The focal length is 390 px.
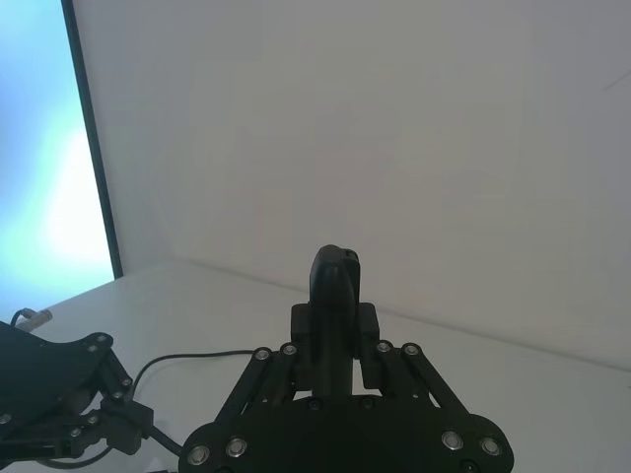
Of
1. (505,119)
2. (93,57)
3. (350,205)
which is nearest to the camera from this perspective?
(505,119)

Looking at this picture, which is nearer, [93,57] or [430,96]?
[430,96]

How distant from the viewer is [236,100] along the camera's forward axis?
26.95 inches

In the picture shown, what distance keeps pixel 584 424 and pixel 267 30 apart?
68.9 centimetres

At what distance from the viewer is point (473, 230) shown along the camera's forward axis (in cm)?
55.3

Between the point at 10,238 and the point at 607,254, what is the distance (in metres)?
1.530

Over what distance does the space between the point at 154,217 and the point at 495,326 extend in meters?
0.769

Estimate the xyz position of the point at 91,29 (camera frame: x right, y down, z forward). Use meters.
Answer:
(-0.477, -0.438, 0.808)

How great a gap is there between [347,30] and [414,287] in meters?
0.407

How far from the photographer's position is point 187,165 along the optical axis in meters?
0.803

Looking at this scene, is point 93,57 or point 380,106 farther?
point 93,57

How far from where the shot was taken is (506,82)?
1.584 ft

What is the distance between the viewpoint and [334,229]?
2.202 feet

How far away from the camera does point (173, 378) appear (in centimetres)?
51.4

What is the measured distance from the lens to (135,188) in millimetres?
925

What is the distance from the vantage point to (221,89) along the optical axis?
69.3 centimetres

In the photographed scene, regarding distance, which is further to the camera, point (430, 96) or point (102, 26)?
point (102, 26)

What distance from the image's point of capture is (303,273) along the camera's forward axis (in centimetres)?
75.4

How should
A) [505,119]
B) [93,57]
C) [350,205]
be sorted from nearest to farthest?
[505,119]
[350,205]
[93,57]

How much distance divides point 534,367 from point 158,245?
83.5 cm

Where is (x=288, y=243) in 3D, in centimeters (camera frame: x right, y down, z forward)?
(-5.5, 1.4, 73.7)

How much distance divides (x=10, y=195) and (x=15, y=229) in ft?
0.382

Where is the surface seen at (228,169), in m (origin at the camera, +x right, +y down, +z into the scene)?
(-0.172, -0.129, 0.750)
